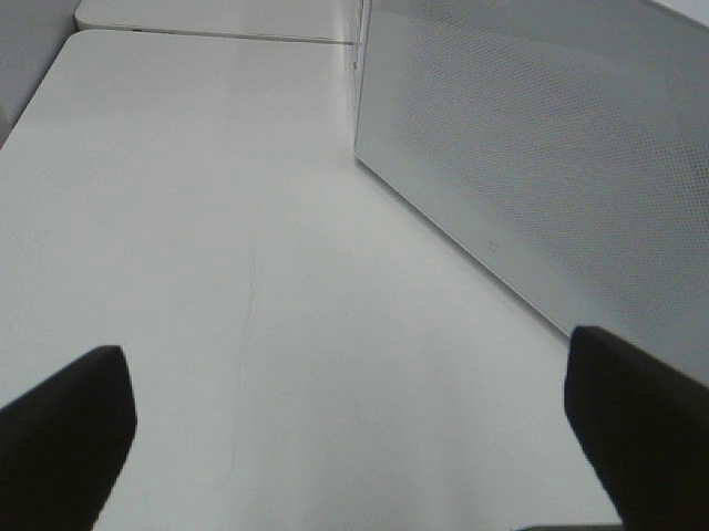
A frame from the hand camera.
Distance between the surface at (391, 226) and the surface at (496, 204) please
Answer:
approximately 4.4 inches
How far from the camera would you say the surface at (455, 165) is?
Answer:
approximately 17.3 inches
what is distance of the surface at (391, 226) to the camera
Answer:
approximately 19.9 inches
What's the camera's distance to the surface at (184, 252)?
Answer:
approximately 18.3 inches
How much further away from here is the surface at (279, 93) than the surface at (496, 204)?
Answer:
approximately 8.2 inches
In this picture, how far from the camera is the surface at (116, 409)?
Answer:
approximately 4.4 inches
